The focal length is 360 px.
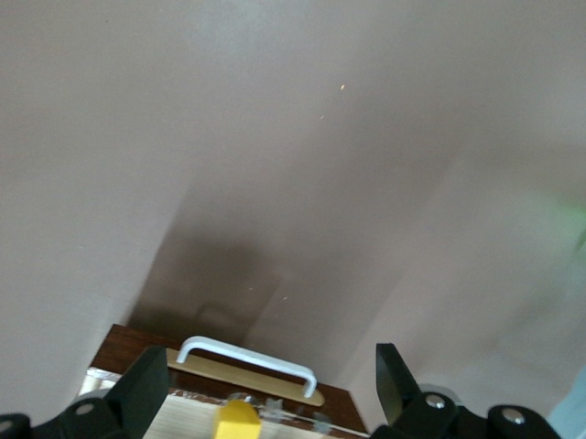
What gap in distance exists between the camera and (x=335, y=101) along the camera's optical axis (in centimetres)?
45.6

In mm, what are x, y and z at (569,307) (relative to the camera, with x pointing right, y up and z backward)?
(504, -160, -646)

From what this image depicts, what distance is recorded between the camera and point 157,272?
49.6cm

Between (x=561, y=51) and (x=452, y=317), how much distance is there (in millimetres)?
429

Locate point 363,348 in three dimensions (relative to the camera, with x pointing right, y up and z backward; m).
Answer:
(0.115, -0.218, -0.601)

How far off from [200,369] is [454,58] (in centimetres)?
49.6

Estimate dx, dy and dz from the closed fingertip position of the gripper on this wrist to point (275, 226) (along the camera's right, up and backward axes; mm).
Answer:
(-17, 52, -338)

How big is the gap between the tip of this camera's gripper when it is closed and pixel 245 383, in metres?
0.276

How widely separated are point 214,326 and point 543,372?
649 millimetres

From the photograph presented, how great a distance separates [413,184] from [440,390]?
415 mm

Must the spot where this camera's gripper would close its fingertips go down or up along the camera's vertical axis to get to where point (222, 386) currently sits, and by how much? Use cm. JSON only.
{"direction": "down", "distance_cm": 12.1}

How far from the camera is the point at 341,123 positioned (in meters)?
0.467

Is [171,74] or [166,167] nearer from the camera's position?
[171,74]

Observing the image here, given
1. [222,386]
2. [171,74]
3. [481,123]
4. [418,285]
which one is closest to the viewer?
[222,386]

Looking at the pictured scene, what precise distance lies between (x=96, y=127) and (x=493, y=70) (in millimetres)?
516

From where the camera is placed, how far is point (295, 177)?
48.2cm

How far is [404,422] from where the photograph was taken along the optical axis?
3.70 inches

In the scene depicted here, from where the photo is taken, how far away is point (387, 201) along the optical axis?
51.5cm

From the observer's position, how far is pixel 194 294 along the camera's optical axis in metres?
0.516

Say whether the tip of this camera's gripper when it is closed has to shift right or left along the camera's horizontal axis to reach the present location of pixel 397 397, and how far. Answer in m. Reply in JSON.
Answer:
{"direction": "right", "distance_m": 0.044}

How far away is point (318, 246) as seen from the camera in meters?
0.522

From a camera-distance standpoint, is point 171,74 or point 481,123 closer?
point 171,74

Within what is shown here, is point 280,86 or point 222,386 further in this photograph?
point 280,86

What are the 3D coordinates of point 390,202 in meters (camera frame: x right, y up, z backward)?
(0.139, 0.027, -0.516)

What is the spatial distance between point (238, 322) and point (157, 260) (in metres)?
0.155

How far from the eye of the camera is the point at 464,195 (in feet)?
1.743

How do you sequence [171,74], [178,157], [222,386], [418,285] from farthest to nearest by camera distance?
1. [418,285]
2. [178,157]
3. [171,74]
4. [222,386]
